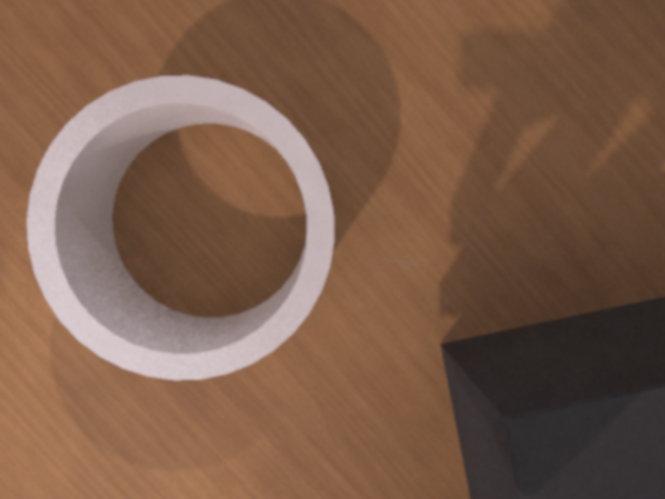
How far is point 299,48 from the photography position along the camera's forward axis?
205 mm

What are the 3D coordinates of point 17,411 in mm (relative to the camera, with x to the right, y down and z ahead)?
(-124, 64, 215)

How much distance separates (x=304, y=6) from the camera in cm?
20.3

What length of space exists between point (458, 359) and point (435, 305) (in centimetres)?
2.7

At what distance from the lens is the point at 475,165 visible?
0.213 metres

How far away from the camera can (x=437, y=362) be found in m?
0.220

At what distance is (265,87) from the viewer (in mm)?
206

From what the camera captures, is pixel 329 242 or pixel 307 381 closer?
pixel 329 242

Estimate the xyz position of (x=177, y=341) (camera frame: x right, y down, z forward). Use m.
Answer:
(-0.051, 0.030, 0.179)

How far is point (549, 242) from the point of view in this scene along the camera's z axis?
21.7 centimetres

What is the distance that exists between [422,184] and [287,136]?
7.1 centimetres

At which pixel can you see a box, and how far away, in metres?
(638, 439), 0.150 metres

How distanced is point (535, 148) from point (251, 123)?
4.59 inches

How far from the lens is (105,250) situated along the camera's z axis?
199mm

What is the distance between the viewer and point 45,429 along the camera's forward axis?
0.217 meters

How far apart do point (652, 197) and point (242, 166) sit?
0.532ft
